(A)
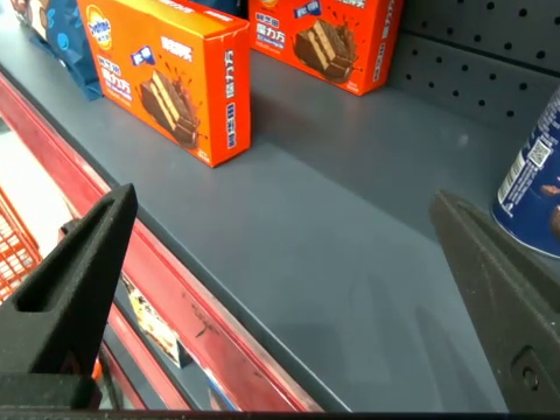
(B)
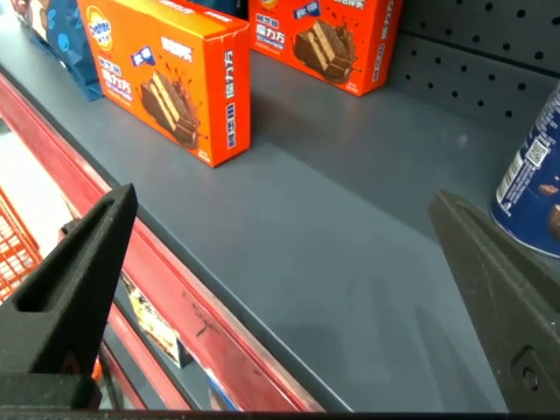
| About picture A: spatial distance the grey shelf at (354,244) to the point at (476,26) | 24.7 cm |
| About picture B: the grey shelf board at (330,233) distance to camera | 27.3 cm |
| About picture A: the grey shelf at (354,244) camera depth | 26.7 cm |
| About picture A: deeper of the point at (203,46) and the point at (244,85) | the point at (244,85) |
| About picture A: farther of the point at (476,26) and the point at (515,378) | the point at (476,26) |
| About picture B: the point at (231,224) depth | 27.7 cm |
